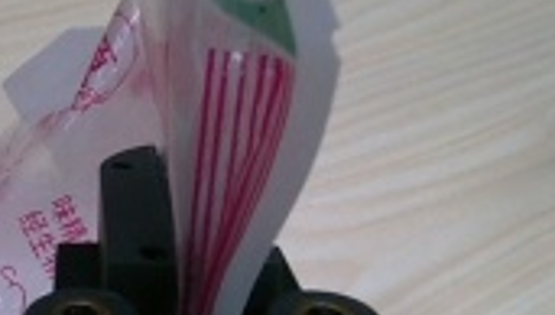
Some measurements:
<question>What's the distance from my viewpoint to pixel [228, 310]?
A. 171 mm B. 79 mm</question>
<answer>B. 79 mm</answer>
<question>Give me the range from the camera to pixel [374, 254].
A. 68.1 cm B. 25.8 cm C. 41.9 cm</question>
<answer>B. 25.8 cm</answer>
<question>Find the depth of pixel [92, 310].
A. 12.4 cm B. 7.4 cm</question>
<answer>B. 7.4 cm</answer>
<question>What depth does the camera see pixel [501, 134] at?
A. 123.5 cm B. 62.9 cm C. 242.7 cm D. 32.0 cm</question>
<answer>D. 32.0 cm</answer>
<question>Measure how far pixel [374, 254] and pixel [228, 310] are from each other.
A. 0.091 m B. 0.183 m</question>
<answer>B. 0.183 m</answer>
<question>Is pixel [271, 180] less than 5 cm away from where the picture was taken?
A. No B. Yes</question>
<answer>A. No</answer>
